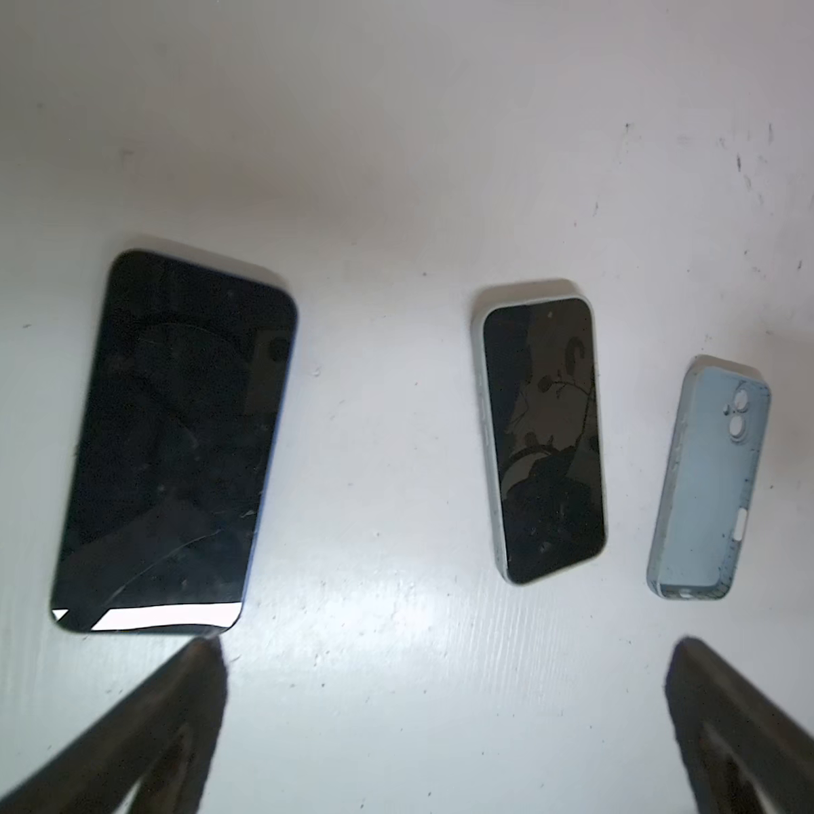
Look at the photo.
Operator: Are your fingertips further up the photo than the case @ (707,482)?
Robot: No
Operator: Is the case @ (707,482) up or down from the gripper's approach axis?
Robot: Down
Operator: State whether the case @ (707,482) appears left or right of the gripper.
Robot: Right
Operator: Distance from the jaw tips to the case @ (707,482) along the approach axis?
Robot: 19.8 cm
